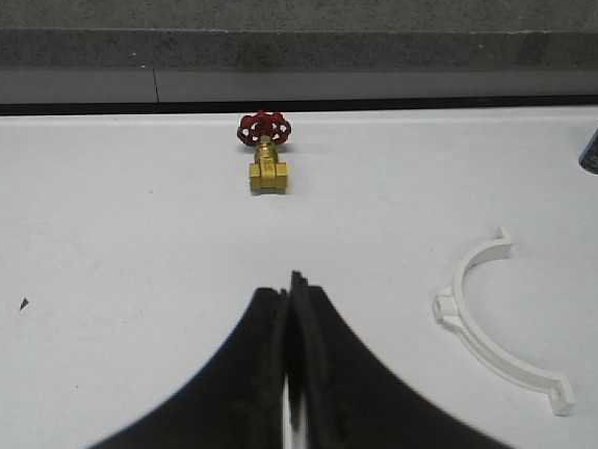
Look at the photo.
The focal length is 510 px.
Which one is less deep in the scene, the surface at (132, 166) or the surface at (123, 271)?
surface at (123, 271)
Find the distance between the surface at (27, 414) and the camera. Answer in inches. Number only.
12.8
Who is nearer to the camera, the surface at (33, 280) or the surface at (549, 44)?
surface at (33, 280)
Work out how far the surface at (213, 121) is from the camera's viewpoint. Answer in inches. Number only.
21.0
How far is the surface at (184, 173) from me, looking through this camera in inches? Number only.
18.9
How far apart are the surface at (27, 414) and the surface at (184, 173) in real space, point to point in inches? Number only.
9.3
